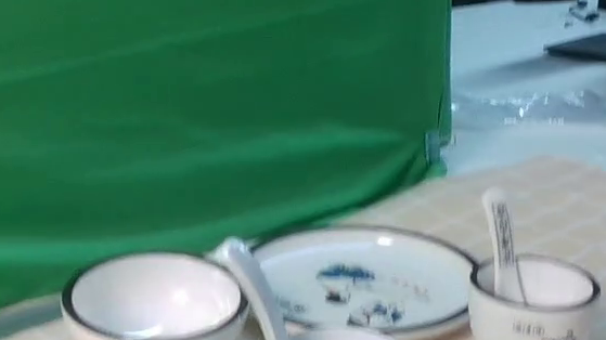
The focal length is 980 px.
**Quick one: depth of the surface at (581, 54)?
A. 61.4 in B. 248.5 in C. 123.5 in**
A

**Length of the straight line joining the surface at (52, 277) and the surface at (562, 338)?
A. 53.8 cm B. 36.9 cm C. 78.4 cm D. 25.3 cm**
B

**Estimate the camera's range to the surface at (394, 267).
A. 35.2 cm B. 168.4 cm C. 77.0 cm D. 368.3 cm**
C

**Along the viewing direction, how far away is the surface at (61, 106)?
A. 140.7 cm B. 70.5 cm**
B

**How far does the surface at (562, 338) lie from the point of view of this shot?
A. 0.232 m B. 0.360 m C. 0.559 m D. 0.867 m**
C

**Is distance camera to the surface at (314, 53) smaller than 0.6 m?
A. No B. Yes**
A

